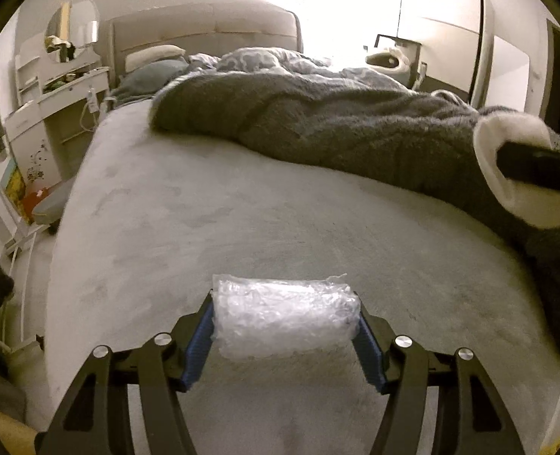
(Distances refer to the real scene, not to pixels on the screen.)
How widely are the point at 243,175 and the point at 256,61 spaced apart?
121.7 cm

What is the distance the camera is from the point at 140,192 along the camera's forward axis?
22.4 centimetres

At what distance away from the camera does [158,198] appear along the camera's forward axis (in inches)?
8.46

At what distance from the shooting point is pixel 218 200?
0.692 feet

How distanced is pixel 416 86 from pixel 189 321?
2091 mm

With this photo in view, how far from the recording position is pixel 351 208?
0.206 m

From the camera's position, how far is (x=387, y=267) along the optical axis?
0.156 metres

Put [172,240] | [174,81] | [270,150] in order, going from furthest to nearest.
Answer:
1. [174,81]
2. [270,150]
3. [172,240]

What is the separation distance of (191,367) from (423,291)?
0.502 ft

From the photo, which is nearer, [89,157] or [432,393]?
[432,393]

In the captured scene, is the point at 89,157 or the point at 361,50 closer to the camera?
the point at 89,157

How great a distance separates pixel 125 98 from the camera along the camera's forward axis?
720 millimetres

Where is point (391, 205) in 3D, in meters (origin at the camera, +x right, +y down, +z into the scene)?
(0.110, -0.022, 0.211)

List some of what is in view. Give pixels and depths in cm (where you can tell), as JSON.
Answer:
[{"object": "clear bubble-wrap roll", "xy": [284, 315]}, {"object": "dark fuzzy blanket", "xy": [341, 124], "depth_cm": 24.6}, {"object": "grey bed sheet", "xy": [208, 219], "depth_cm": 19.1}]

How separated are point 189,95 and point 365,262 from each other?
320mm

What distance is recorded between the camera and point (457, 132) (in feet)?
0.605

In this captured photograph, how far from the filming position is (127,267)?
149mm

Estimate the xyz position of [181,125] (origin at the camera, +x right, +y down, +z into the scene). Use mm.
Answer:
(-159, -165, 326)
